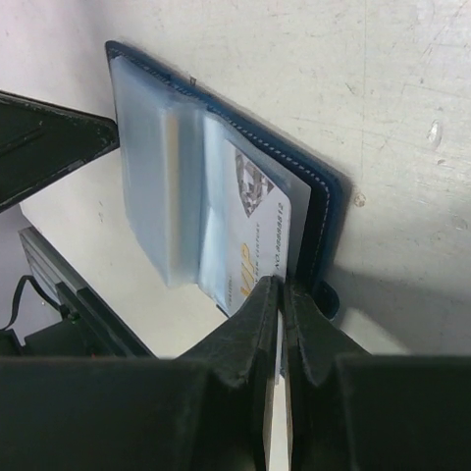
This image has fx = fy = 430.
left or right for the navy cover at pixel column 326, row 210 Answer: right
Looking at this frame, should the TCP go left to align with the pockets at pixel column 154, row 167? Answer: Yep.
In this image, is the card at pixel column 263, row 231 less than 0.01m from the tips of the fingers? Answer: Nope.
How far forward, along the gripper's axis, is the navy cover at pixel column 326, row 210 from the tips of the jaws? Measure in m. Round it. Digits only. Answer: 0.01
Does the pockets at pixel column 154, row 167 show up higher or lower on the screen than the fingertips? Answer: Higher.
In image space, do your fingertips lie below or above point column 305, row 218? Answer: Below.
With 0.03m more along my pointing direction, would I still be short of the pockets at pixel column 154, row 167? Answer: Yep.
